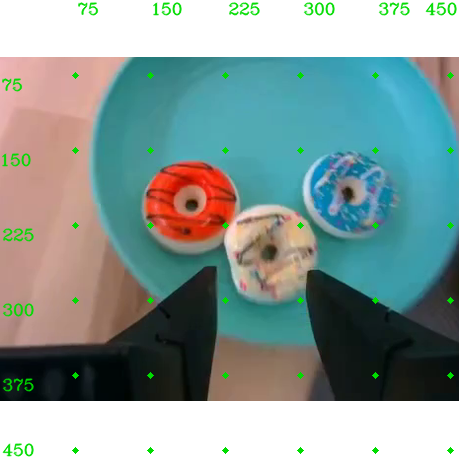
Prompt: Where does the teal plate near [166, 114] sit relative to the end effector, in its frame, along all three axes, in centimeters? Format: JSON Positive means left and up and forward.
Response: {"left_cm": 5.5, "up_cm": 5.3, "forward_cm": 11.2}

